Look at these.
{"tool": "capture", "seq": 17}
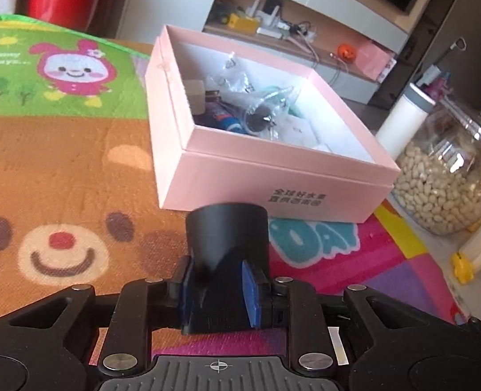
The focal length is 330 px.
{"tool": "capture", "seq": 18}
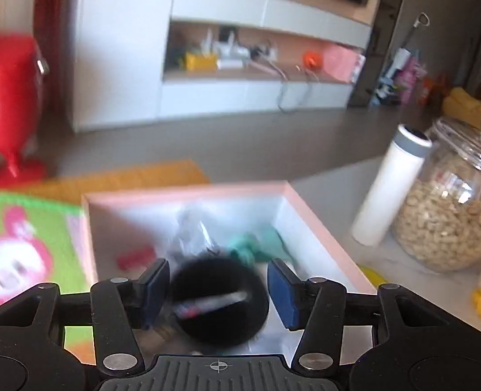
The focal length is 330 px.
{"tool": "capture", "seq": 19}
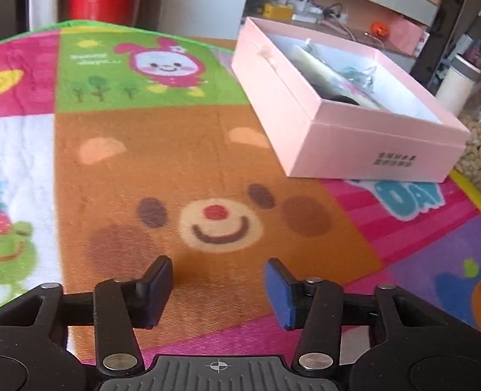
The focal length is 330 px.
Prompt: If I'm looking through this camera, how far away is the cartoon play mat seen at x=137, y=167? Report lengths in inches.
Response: Around 8.8 inches.

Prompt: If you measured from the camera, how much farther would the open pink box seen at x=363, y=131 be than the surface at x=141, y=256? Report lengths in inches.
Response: Something like 2.5 inches.

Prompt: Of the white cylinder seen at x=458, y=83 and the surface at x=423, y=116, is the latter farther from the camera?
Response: nope

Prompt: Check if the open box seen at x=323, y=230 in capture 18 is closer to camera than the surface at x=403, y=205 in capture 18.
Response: yep

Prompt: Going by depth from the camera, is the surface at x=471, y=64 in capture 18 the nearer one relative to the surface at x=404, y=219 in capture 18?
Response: nope

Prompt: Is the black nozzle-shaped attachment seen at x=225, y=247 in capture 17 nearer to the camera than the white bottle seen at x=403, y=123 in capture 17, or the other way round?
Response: The closer one is the black nozzle-shaped attachment.

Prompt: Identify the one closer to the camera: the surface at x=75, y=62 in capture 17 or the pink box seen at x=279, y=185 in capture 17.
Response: The pink box seen at x=279, y=185 in capture 17 is the nearer one.

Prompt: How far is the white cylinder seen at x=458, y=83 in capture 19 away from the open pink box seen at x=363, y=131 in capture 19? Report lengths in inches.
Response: Close to 19.5 inches.

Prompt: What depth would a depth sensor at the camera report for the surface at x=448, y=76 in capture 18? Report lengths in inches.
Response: Maybe 151.2 inches.

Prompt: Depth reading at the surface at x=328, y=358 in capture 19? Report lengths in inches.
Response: Somewhere near 2.5 inches.

